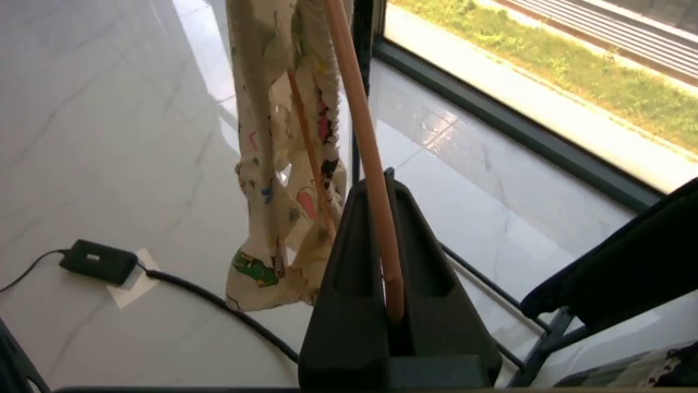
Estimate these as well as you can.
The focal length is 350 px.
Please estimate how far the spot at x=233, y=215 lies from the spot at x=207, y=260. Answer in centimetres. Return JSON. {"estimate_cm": 14.0}
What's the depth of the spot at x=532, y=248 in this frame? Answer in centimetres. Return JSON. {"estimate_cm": 92.1}
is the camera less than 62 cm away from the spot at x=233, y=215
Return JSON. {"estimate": false}
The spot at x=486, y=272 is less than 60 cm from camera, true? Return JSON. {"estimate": false}
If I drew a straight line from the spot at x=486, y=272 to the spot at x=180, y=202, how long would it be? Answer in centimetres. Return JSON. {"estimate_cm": 86.8}
